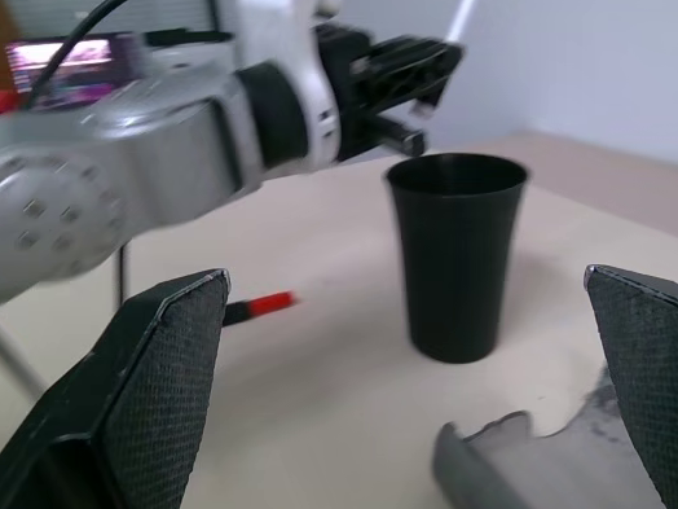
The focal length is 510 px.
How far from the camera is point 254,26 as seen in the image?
22.2 cm

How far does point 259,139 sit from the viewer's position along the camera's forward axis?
221mm

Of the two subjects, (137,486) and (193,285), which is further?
(193,285)

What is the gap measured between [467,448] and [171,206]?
0.511 ft

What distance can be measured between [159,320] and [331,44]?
7.12 inches

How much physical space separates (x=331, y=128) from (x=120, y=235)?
0.323 feet

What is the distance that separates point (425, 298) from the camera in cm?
29.5

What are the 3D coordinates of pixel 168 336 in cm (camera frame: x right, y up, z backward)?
(-2.4, -1.2, -7.3)

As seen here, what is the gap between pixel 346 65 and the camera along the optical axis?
0.227m

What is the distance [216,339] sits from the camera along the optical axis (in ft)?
0.313

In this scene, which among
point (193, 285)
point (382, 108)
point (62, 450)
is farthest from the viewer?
point (382, 108)

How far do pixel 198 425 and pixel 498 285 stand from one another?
25.1 cm

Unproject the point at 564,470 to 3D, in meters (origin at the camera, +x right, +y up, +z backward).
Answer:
(0.106, -0.101, -0.234)

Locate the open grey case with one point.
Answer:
(527, 486)

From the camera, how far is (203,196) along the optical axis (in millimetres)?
214

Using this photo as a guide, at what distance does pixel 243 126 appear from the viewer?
0.212 metres

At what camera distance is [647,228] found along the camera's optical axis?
454mm

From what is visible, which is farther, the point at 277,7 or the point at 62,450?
the point at 277,7
